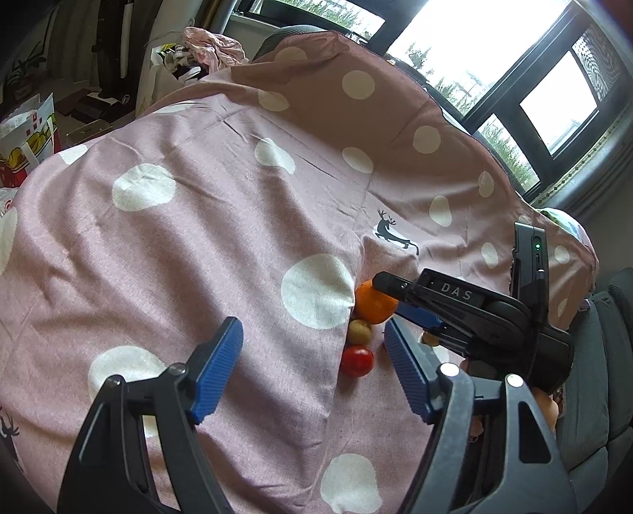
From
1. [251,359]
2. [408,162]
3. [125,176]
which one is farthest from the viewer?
[408,162]

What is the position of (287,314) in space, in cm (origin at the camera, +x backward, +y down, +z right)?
(-18.8, 4.3, -2.4)

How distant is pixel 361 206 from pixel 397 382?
0.792 ft

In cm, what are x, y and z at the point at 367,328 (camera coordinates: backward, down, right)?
(-21.1, 6.3, 4.5)

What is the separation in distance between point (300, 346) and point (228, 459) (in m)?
0.097

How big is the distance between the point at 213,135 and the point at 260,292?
0.725ft

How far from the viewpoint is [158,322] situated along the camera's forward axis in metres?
0.142

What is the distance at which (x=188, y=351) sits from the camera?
5.73 inches

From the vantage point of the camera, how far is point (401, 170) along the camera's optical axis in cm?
45.2

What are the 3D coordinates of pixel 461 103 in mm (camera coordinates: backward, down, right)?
(-873, -782, 722)

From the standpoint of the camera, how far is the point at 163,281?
158 millimetres

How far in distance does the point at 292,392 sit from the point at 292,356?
2.8 centimetres

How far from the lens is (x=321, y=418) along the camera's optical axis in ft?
0.444

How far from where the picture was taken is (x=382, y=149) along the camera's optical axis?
17.75 inches

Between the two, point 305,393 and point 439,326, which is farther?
point 439,326

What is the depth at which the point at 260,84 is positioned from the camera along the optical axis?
0.365m

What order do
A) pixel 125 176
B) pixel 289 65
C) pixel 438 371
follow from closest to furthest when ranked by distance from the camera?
pixel 438 371 → pixel 125 176 → pixel 289 65

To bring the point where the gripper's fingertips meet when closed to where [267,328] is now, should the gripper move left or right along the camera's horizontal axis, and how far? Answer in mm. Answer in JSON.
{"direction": "left", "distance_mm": 37}

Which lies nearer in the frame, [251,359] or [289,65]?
[251,359]

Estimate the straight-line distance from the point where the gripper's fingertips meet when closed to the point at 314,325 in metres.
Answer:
0.058

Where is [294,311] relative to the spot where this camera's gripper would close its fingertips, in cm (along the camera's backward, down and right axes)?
(-6.2, 0.8, -1.8)

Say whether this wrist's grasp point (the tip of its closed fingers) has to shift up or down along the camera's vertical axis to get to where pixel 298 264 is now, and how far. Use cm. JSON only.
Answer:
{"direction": "up", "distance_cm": 3.0}

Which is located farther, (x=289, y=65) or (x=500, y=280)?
(x=500, y=280)

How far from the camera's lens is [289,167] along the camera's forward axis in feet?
1.016

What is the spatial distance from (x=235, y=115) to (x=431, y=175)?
404 mm

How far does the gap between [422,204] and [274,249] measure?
1.063 ft

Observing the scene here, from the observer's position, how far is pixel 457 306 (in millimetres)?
131
